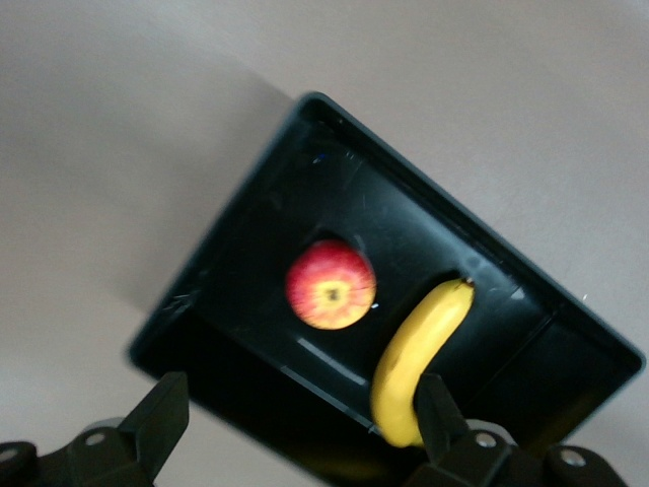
Query: Tell me how far into the scene the apple sits, measured from the camera. Use cm. Reply in plain English.
Result: The camera is 30.7 centimetres from the apple.
Query: Give the up/down error between the gripper's forward axis and the apple, measured in the wrist camera view. Use cm. Reply in plain English.
Result: Go 2.5 centimetres up.
Query: Should the hand be moved left or right to match up with the apple? Reply in plain English.
Result: It's right for the apple.
